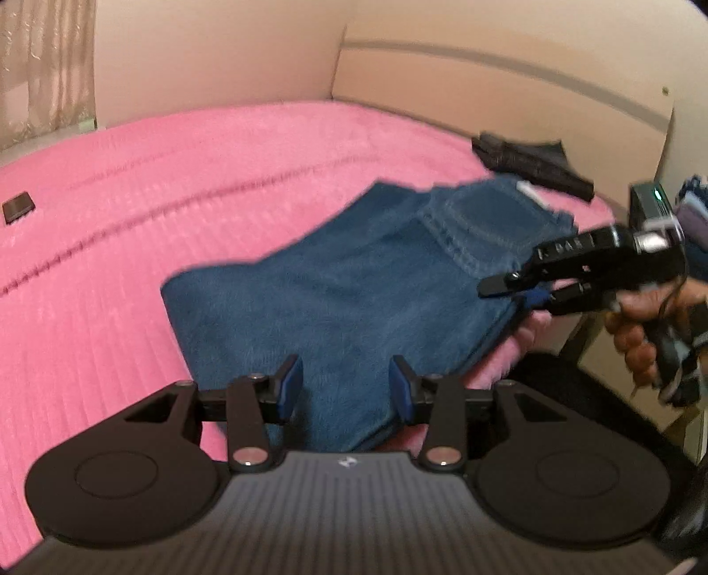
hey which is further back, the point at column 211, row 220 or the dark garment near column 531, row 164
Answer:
The dark garment near column 531, row 164.
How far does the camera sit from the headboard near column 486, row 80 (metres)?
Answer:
0.956 metres.
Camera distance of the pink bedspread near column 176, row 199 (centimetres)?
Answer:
43.5 centimetres.
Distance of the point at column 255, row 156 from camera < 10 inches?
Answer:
No.
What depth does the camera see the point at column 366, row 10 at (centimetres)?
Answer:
123.1 centimetres.
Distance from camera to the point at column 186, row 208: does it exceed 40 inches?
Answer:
No.
